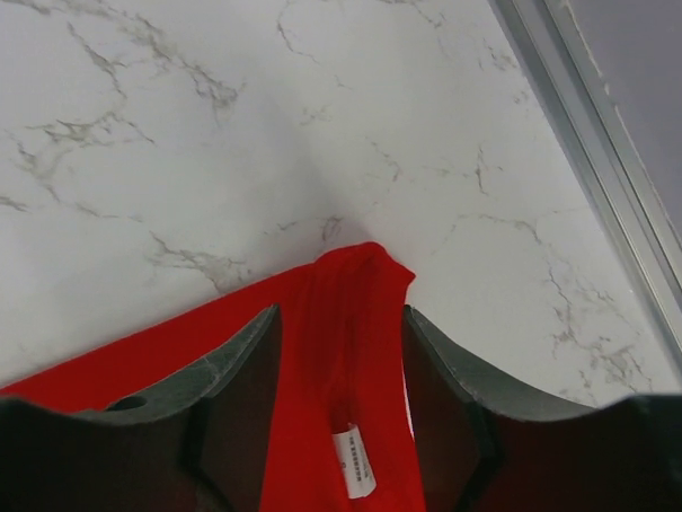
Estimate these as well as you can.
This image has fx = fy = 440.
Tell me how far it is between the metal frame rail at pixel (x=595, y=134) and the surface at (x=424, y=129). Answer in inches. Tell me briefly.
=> The metal frame rail at pixel (x=595, y=134) and the surface at (x=424, y=129) are 4 in apart.
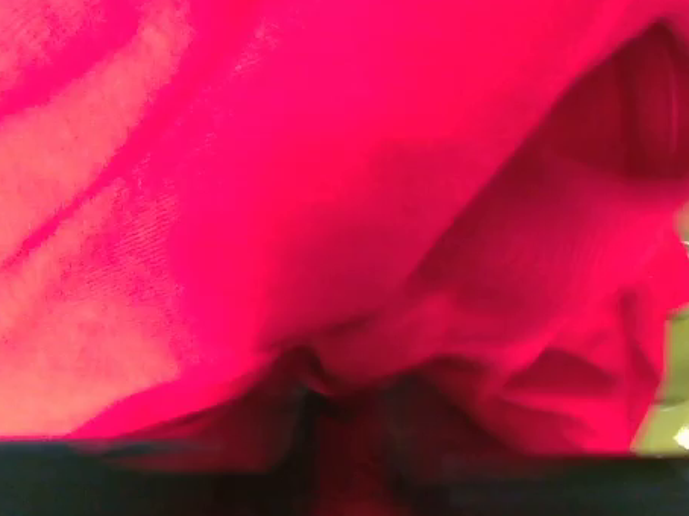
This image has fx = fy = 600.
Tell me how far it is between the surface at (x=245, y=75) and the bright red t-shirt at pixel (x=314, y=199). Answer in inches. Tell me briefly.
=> The surface at (x=245, y=75) and the bright red t-shirt at pixel (x=314, y=199) are 1 in apart.
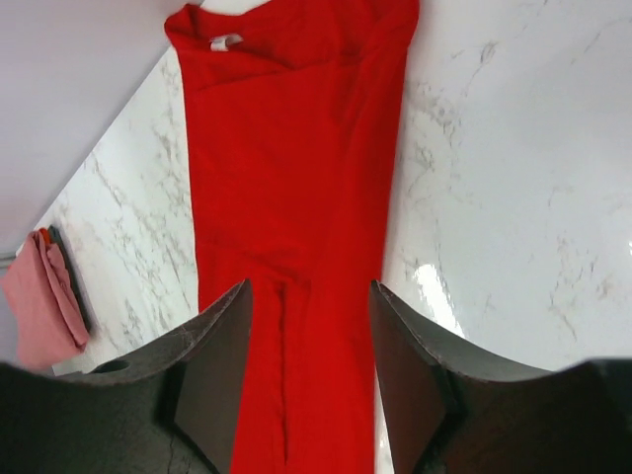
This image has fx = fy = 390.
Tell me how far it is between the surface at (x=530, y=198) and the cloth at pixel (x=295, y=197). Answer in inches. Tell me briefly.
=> The surface at (x=530, y=198) and the cloth at pixel (x=295, y=197) are 7 in apart.
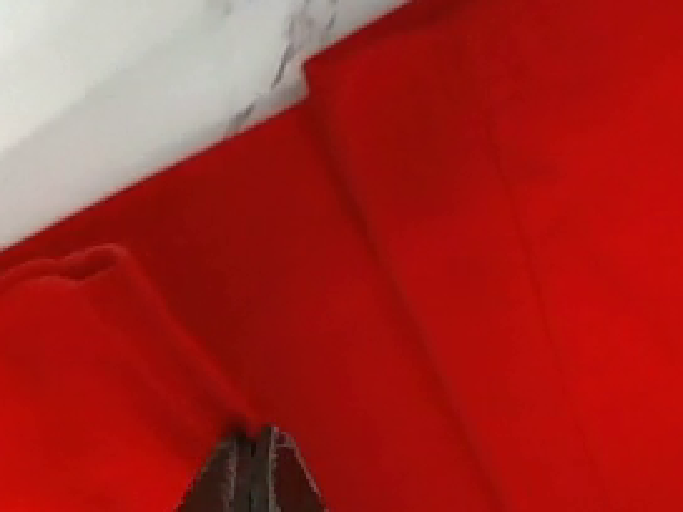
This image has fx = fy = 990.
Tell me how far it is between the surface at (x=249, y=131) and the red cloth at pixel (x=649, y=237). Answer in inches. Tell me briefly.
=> The surface at (x=249, y=131) and the red cloth at pixel (x=649, y=237) are 3 in apart.
